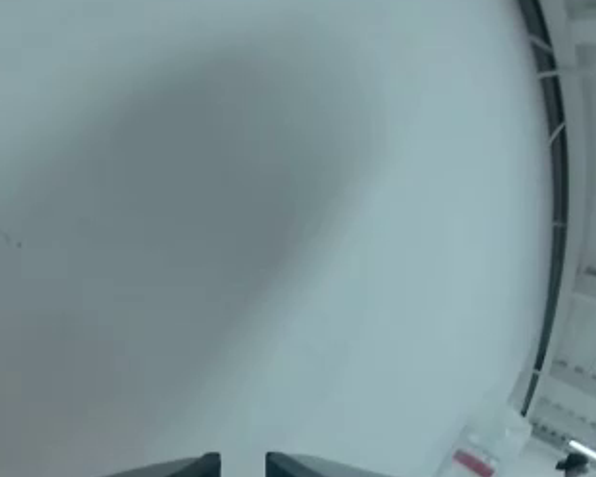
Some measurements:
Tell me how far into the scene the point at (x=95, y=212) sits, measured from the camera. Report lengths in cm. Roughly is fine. 19 centimeters
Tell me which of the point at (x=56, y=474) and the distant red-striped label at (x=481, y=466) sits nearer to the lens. the point at (x=56, y=474)
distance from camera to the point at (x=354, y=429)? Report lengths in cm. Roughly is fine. 46 centimeters
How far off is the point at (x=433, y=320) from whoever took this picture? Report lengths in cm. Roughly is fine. 58 centimeters
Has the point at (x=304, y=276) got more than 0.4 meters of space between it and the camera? nope
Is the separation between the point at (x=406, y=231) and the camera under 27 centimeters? nope
